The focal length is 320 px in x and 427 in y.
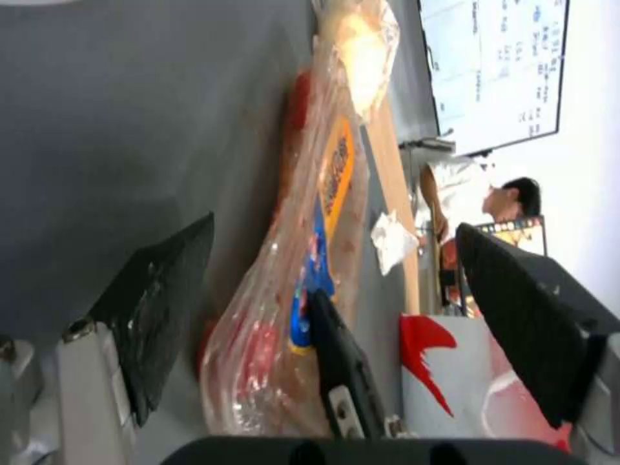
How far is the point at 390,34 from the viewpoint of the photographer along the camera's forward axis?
0.268 m

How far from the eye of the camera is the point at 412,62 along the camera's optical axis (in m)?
2.772

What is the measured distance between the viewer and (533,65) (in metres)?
2.434

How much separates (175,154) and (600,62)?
3328 millimetres

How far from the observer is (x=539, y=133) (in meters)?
2.734

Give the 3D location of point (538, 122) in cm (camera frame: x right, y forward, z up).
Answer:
(198.2, 268.0, 71.6)

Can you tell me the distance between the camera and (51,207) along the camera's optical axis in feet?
0.271

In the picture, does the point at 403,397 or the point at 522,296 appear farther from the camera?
the point at 403,397

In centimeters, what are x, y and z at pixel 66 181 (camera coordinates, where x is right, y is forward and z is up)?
(-6.7, 8.6, 1.1)

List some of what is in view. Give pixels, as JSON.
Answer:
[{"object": "tray", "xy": [310, 213]}]

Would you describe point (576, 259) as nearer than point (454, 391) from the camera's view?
No

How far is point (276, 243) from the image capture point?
13.7cm

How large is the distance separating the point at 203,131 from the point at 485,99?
3098 millimetres

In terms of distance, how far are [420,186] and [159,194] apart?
2007 millimetres

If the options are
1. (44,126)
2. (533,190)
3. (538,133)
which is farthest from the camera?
(538,133)

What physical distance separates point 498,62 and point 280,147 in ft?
9.594

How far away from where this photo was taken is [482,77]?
2579 millimetres

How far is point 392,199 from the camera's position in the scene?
581 millimetres
